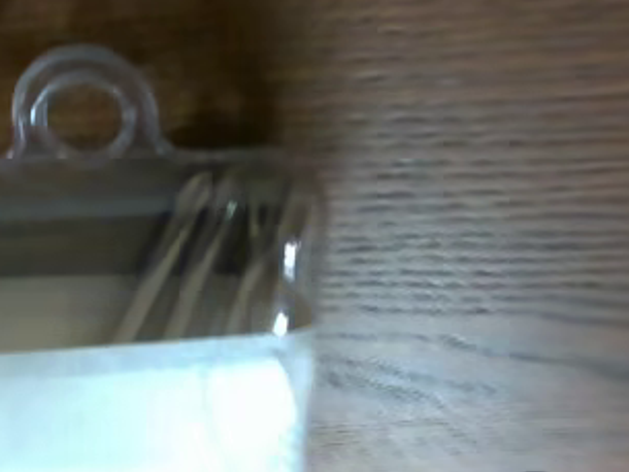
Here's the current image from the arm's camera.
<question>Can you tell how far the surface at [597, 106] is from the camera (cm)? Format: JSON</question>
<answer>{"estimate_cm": 13.1}</answer>
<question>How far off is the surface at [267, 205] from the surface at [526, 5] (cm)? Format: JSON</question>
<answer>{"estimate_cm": 5.6}</answer>
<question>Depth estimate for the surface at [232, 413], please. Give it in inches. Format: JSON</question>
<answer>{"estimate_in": 4.2}</answer>
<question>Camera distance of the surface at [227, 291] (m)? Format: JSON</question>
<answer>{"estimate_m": 0.100}</answer>
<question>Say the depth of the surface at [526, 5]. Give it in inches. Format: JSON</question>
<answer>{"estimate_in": 4.7}</answer>
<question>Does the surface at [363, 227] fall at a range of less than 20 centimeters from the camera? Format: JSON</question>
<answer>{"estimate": true}</answer>
